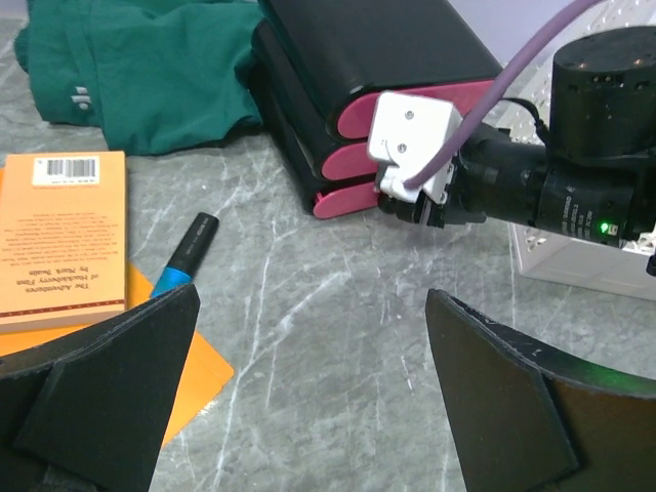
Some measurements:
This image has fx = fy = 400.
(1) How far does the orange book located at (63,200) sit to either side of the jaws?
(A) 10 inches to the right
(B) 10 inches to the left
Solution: B
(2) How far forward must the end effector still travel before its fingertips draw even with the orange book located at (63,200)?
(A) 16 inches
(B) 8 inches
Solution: B
